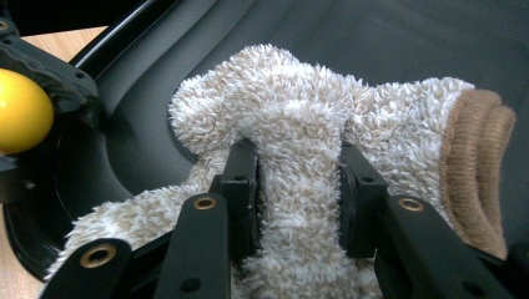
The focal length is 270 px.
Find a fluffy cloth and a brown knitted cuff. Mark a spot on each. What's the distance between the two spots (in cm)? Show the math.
Fluffy cloth: pixel (268, 99), depth ≈ 10.8 cm
Brown knitted cuff: pixel (479, 125), depth ≈ 9.5 cm
Difference across the image ≈ 7.5 cm
Depth difference = 10.8 − 9.5 = 1.3 cm
Straight-line distance = √(difference across the image² + depth difference²) = √(7.5² + 1.3²) = 7.6 cm
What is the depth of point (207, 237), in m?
0.061
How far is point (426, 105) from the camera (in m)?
0.108
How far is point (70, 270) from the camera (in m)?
0.054
